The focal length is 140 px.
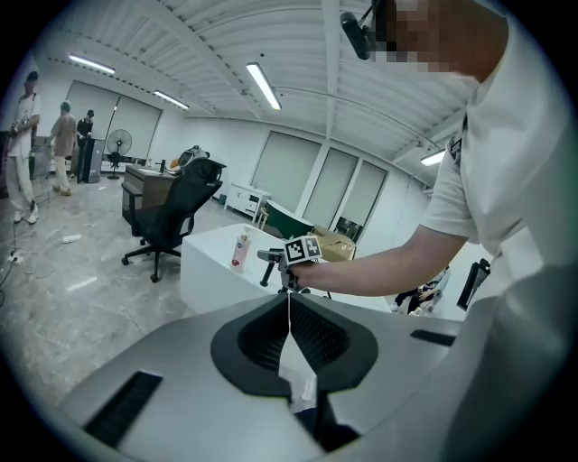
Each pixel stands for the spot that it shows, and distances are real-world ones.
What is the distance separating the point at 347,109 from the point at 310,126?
1.256 metres

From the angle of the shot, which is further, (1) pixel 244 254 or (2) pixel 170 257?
(2) pixel 170 257

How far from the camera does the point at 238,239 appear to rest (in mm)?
619

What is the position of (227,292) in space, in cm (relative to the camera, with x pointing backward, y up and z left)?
(-69.7, -36.2, 34.8)

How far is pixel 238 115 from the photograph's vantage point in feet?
10.758

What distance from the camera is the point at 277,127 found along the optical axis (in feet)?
10.986

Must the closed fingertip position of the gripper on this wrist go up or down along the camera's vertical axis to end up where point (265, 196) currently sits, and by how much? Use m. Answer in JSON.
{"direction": "up", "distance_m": 0.890}

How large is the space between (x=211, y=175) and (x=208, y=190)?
14.0 cm

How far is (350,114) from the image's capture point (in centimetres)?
201.7

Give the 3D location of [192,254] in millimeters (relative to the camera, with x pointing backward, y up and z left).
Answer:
(-718, -150, 576)

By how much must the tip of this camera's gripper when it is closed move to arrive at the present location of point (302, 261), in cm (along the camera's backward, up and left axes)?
(-23.3, -2.9, -2.7)

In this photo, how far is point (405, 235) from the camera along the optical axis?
118.30 inches

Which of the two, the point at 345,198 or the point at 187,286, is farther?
the point at 345,198

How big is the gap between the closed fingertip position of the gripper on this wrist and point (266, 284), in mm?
598

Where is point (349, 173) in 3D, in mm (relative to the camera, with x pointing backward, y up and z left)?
(-3211, 1439, -1586)

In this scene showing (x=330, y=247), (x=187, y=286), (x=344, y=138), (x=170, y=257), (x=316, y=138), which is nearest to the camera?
(x=187, y=286)

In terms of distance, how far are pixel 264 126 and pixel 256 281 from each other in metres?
4.296

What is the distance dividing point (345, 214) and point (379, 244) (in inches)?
48.45

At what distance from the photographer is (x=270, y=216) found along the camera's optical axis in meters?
3.007

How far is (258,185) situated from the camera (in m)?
3.776

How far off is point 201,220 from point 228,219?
0.658 m

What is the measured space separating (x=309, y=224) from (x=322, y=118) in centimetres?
249.7

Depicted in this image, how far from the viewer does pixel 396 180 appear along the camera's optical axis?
2881mm

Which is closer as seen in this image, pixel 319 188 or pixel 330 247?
pixel 330 247

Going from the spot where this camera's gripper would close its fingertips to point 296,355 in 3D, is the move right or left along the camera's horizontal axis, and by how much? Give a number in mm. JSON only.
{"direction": "right", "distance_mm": 43}

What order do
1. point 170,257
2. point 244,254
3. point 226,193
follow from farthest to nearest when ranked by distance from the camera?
point 226,193 > point 170,257 > point 244,254

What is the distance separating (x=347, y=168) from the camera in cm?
320.2
